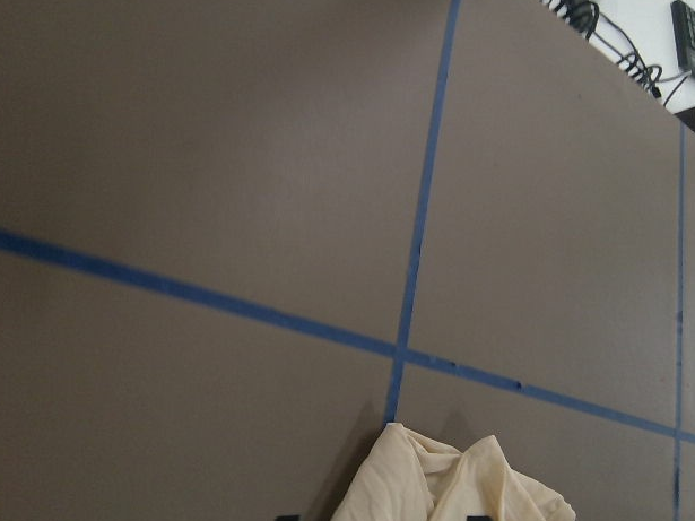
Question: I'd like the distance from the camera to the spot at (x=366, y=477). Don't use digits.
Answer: Thirty-three centimetres.

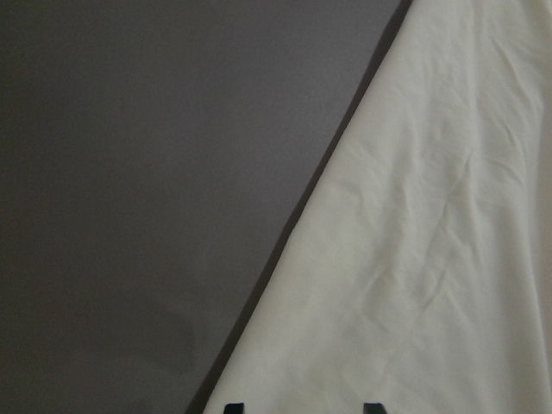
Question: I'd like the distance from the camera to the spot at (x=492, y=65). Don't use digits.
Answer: Twenty-six centimetres.

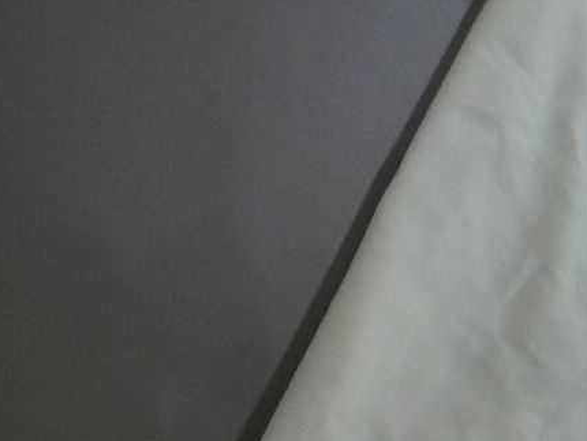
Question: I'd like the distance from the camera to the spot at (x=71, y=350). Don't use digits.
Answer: Fifteen centimetres.

